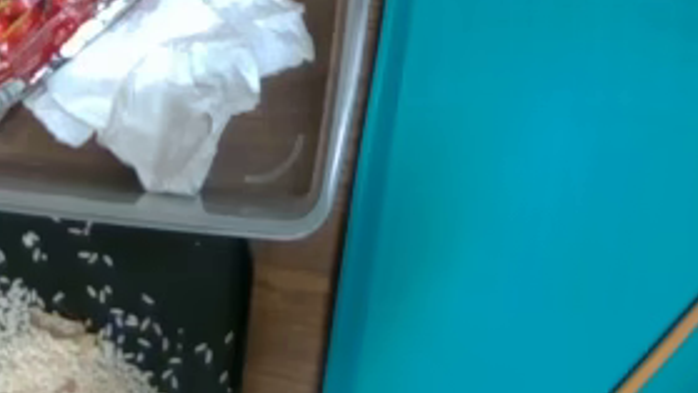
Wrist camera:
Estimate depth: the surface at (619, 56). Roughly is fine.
I'd estimate 427 mm.
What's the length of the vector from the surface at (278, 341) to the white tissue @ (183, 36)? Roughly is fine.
166 mm or so.
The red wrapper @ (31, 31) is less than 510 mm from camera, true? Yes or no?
yes
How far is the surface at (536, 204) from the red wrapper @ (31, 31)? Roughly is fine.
About 271 mm apart.
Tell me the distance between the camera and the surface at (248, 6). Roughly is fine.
Roughly 411 mm from the viewpoint.
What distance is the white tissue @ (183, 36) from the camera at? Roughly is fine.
Maybe 407 mm.
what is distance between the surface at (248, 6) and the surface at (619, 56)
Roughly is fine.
Just about 196 mm.
